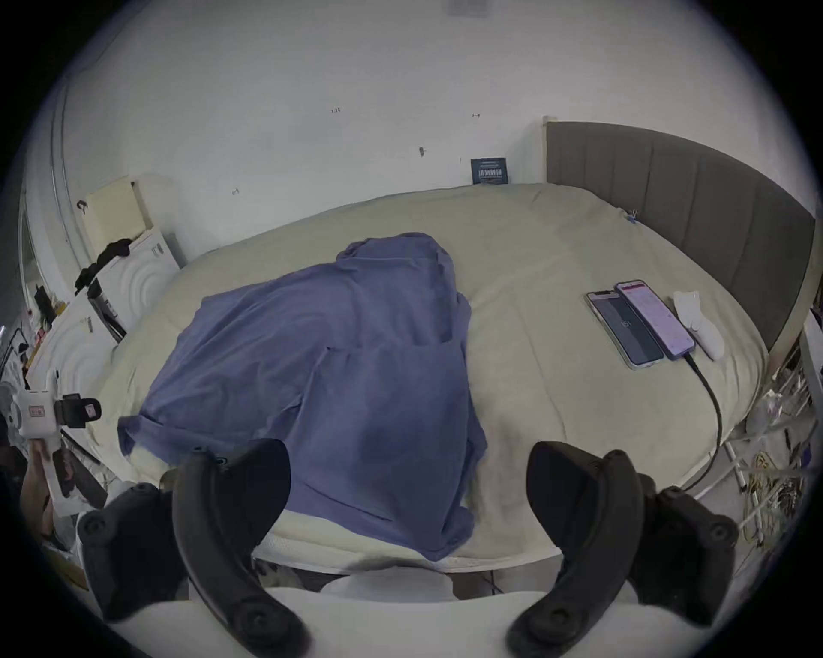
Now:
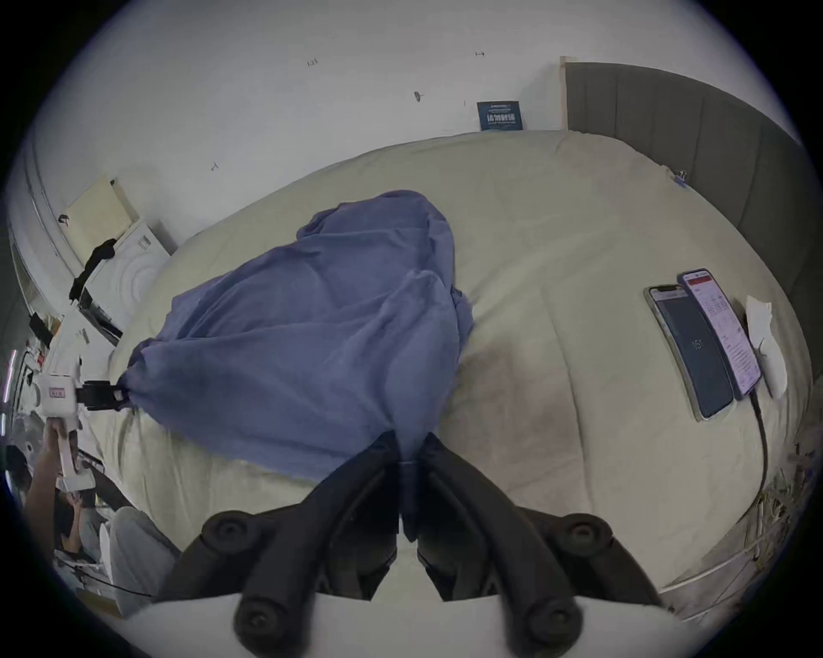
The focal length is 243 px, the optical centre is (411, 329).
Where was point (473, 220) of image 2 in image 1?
[468, 254]
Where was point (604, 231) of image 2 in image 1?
[559, 260]
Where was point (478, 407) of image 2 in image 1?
[475, 353]
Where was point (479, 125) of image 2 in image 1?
[471, 179]
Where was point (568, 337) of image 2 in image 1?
[529, 319]
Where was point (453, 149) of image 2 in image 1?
[451, 201]
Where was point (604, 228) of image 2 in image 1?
[559, 258]
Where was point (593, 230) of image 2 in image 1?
[550, 259]
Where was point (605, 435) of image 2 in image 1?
[558, 369]
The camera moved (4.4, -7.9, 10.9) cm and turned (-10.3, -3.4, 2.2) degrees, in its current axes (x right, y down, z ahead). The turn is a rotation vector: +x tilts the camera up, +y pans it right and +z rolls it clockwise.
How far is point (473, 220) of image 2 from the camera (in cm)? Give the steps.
Match in image 1: (468, 254)
Lens distortion: too large to triangulate
Estimated depth: about 28.3 cm
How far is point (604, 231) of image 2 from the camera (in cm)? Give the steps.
Match in image 1: (559, 260)
Lens distortion: too large to triangulate
Estimated depth: about 22.0 cm
